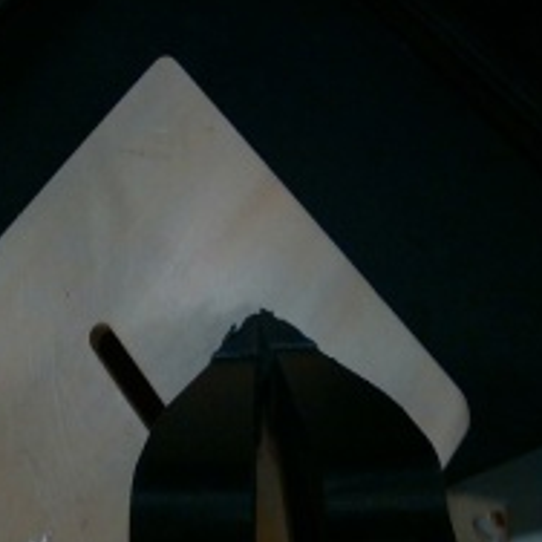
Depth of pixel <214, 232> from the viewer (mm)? 143 millimetres
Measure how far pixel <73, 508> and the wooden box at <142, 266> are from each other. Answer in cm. 5.6 centimetres
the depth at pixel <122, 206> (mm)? 143 millimetres
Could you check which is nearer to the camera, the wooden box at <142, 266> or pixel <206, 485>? Pixel <206, 485>
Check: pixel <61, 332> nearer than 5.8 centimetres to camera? No
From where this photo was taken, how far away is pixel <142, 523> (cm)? 6.8 centimetres
